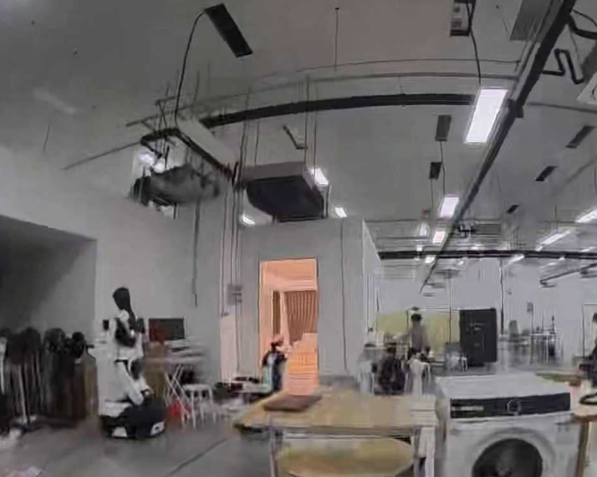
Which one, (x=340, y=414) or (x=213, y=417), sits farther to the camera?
(x=213, y=417)

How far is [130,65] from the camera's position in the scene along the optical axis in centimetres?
539.3

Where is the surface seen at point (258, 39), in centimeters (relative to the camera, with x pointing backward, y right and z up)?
(-511.3, -70.8, 301.9)

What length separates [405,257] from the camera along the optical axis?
8700 millimetres

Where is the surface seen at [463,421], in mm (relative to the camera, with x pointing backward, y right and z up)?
(-1267, 677, -754)

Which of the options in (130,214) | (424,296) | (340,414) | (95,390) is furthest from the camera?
(424,296)

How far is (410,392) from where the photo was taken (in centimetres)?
265.7

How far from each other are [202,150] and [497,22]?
4.392 m

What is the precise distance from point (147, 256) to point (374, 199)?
5.944m

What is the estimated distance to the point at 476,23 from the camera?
14.054 ft

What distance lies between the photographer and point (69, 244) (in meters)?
4.855

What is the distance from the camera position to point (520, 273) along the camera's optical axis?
7500 millimetres

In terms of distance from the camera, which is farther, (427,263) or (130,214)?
(427,263)

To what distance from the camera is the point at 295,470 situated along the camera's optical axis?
1.558 m

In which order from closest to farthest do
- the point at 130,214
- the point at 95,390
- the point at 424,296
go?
the point at 95,390 → the point at 130,214 → the point at 424,296

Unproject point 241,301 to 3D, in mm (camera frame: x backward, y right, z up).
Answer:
(-6947, -1125, -1174)

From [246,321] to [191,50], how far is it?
15.924 feet

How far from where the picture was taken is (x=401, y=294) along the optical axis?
8.225 metres

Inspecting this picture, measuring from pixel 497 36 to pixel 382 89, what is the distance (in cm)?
213.0

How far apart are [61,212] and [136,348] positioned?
2.129m

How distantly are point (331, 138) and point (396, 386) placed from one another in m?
6.311

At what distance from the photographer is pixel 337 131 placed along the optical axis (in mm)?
7758

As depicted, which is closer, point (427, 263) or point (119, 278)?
point (119, 278)
